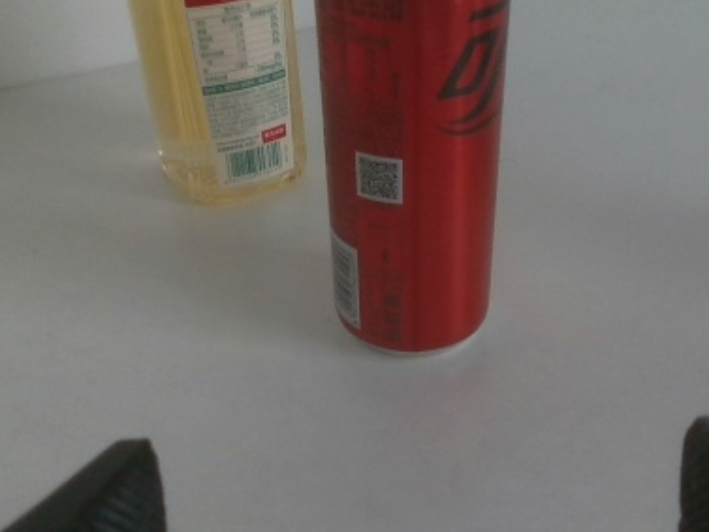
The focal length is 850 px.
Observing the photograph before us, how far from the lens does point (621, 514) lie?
0.779 ft

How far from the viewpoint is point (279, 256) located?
353mm

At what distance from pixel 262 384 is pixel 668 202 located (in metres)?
0.203

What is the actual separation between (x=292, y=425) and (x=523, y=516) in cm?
7.8

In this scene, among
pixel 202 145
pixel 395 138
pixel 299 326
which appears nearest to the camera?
pixel 395 138

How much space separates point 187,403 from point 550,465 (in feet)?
0.390

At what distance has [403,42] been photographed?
223 mm

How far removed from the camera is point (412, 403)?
0.916ft

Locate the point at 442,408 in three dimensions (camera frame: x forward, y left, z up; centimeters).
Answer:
(27.6, -2.9, -4.7)

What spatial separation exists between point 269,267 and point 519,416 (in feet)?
0.411

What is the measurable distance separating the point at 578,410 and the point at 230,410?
113 mm

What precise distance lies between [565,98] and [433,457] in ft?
0.905

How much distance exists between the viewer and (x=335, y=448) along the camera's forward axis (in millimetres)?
264

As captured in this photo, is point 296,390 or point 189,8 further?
point 189,8

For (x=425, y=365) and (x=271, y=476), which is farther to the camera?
(x=425, y=365)

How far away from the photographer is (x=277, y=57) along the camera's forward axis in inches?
13.97

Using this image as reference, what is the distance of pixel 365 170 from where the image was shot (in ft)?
0.825

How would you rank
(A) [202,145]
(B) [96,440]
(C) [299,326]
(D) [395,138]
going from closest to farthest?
(D) [395,138], (B) [96,440], (C) [299,326], (A) [202,145]

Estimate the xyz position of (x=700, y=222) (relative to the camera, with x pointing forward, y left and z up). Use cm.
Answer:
(36.0, -14.9, 1.9)

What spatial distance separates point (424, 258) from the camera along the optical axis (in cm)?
26.8

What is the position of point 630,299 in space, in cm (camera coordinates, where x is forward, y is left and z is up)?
(31.7, -10.5, -1.3)

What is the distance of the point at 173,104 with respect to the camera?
35.6 cm

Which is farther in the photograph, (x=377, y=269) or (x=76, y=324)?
(x=76, y=324)
